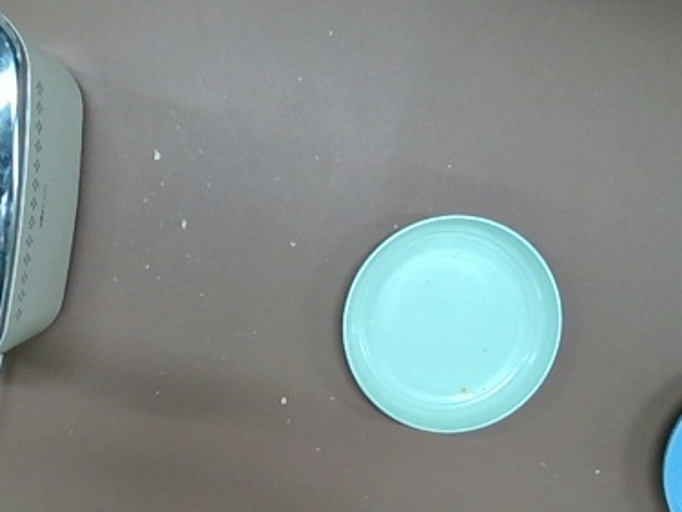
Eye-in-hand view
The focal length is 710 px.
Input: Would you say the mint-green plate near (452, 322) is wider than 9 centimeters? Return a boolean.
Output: True
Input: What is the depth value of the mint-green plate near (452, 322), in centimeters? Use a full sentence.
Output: The distance between the lens and the mint-green plate near (452, 322) is 64.5 centimeters.
